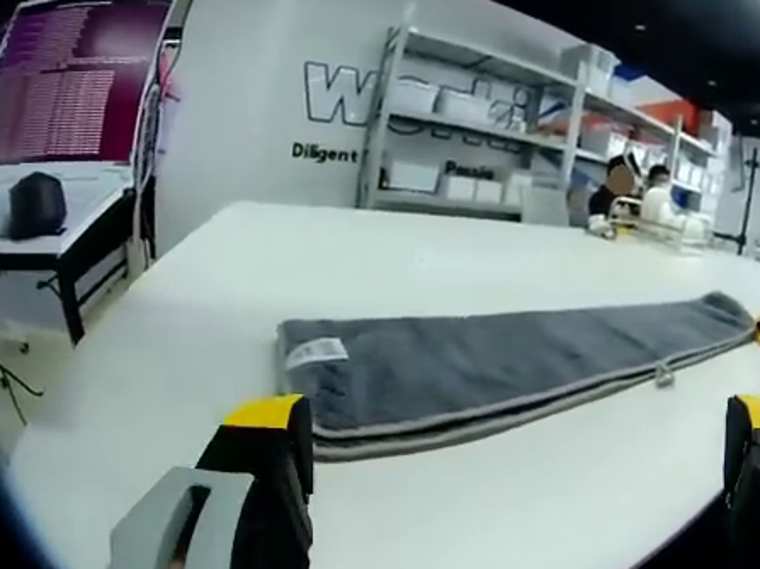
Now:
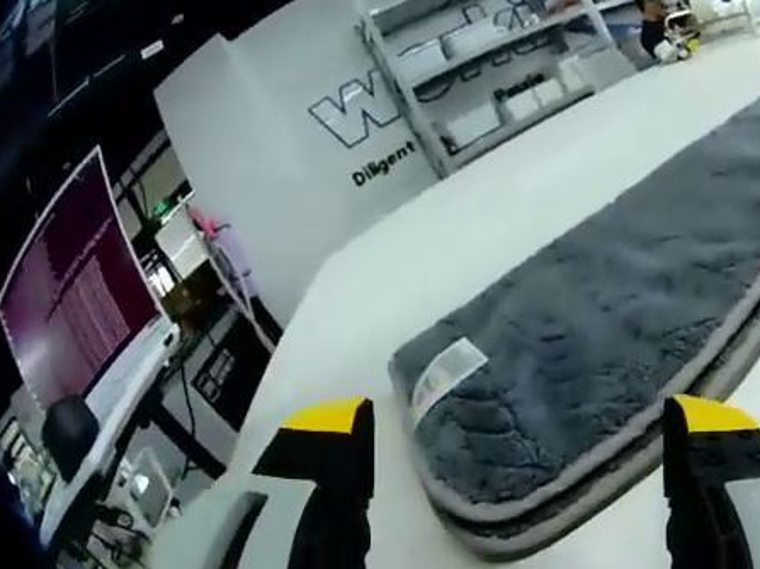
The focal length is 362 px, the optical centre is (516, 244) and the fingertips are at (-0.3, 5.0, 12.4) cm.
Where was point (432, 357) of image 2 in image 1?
[313, 338]
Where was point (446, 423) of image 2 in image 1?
[312, 375]
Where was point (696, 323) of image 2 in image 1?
[466, 402]
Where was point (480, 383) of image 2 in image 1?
[338, 366]
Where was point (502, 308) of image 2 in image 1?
[365, 336]
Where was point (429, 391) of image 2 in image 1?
[306, 354]
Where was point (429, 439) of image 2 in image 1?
[298, 378]
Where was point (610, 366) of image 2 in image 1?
[407, 395]
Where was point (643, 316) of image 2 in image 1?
[441, 384]
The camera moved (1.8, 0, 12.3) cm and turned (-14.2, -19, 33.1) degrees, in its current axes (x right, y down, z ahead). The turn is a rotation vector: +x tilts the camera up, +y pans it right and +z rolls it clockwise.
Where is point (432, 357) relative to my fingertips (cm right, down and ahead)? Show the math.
In image 1: (313, 338)
Lens distortion: too large to triangulate
Estimated depth ~ 20.3 cm
Right of the camera ~ -5.0 cm
Down from the camera ~ 6.7 cm
Offset = (right, down, depth) - fingertips = (-5.0, 6.7, 20.3) - (-0.3, 5.0, 12.4) = (-4.7, 1.7, 7.9) cm
Would closing now pinch that exact spot? no
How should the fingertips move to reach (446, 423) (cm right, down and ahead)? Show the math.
In image 1: (312, 375)
Lens distortion: too large to triangulate
Estimated depth ~ 14.9 cm
Right of the camera ~ -3.2 cm
Down from the camera ~ 8.2 cm
Offset = (right, down, depth) - fingertips = (-3.2, 8.2, 14.9) - (-0.3, 5.0, 12.4) = (-2.9, 3.2, 2.5) cm
Would closing now pinch that exact spot? no
